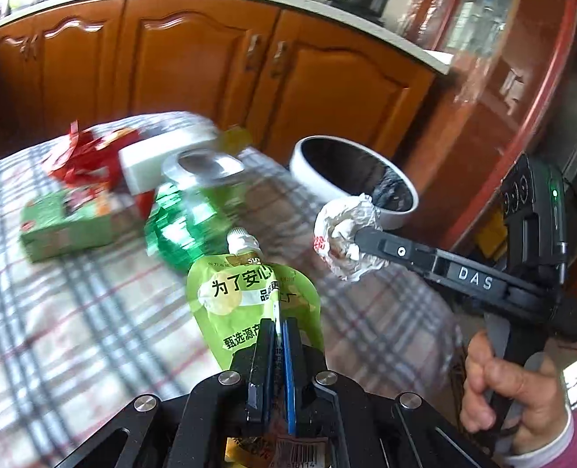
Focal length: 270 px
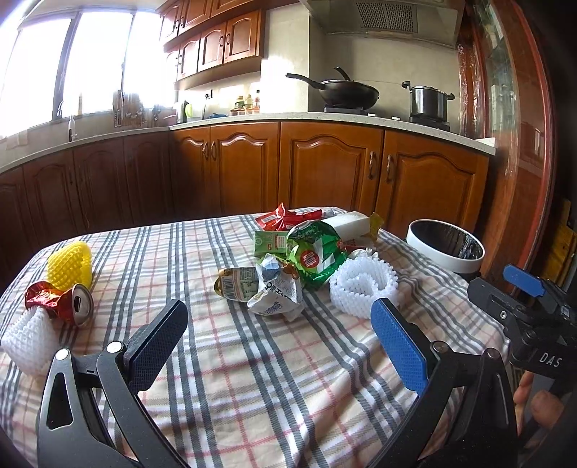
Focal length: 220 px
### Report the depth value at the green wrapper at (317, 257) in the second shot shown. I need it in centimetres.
29.6 centimeters

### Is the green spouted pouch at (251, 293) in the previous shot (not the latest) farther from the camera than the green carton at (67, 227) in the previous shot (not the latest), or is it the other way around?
the green carton

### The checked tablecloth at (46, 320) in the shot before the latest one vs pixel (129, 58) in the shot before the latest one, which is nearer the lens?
the checked tablecloth at (46, 320) in the shot before the latest one

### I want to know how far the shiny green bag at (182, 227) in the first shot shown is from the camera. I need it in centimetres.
17.6 centimeters

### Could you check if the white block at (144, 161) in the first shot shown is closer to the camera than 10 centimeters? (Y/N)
N

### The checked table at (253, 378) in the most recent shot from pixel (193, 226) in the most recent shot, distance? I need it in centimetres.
37.4 centimeters

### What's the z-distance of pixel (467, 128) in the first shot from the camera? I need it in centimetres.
57.8 centimeters

